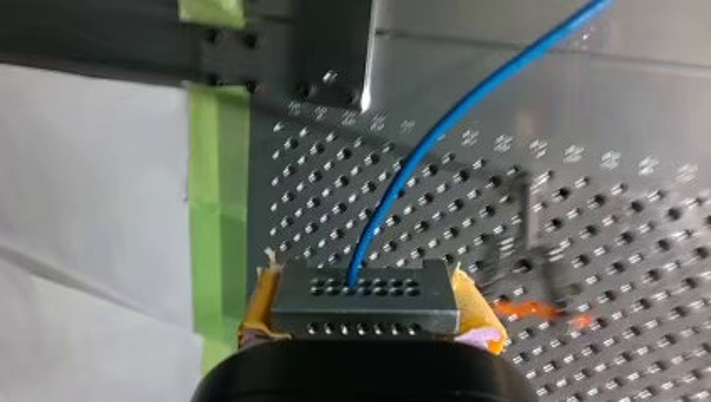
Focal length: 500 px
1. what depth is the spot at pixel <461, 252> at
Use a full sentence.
In camera coordinates, the spot at pixel <461, 252> has a depth of 13.3 in.
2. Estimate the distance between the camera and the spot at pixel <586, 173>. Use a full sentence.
The spot at pixel <586, 173> has a depth from the camera of 11.7 in.
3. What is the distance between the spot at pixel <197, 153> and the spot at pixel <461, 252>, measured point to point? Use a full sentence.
The segment joining the spot at pixel <197, 153> and the spot at pixel <461, 252> has a length of 8.2 in.
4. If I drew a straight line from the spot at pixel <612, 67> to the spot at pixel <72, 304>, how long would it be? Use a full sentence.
The Euclidean distance from the spot at pixel <612, 67> to the spot at pixel <72, 304> measures 19.2 in.
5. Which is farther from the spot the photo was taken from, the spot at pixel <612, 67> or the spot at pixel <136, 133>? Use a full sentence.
Of the spot at pixel <612, 67> and the spot at pixel <136, 133>, the more remote from the camera is the spot at pixel <136, 133>.
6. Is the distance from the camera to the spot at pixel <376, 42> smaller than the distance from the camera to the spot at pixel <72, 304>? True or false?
true
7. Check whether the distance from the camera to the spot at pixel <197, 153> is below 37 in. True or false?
true
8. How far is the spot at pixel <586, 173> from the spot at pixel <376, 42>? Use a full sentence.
The spot at pixel <376, 42> lies at a distance from the spot at pixel <586, 173> of about 5.8 in.
